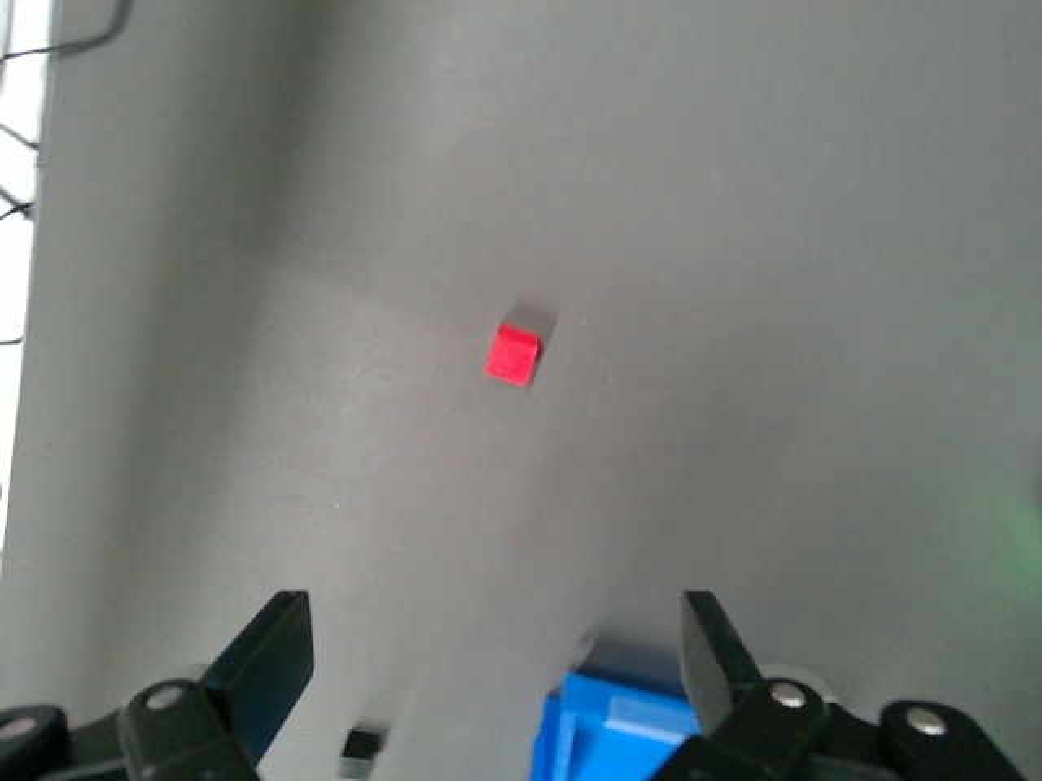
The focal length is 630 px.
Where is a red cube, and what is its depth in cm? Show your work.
Position in the image: (515, 349)
Opposite edges: (504, 381), (521, 330)
Span in pixels = sqrt((521 - 504)^2 + (381 - 330)^2) = 54 px
Physical span ≈ 4.4 cm
Depth = focal length * physical span / span in pixels = 630 * 4.4 / 54 = 51.3 cm
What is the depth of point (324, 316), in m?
0.55
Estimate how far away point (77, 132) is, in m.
0.49
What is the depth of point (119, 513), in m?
0.62
